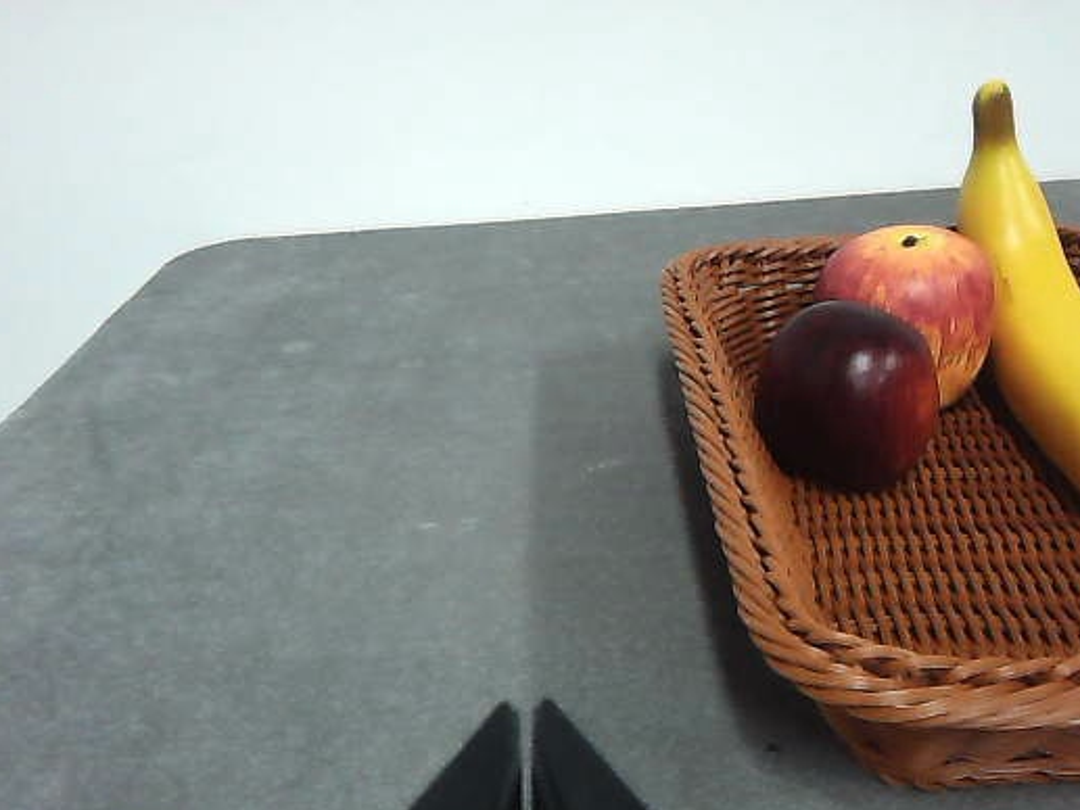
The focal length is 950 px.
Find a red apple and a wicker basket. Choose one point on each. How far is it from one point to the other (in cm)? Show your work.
Red apple: at (922, 272), depth ~ 35.7 cm
Wicker basket: at (978, 627), depth ~ 28.1 cm
Difference across the image ~ 12.4 cm
Depth difference = 35.7 - 28.1 = 7.6 cm
Straight-line distance = sqrt(difference across the image**2 + depth difference**2) = sqrt(12.4**2 + 7.6**2) = 14.5 cm
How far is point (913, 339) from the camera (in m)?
0.330
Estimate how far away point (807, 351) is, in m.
0.331
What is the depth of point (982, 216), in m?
0.386
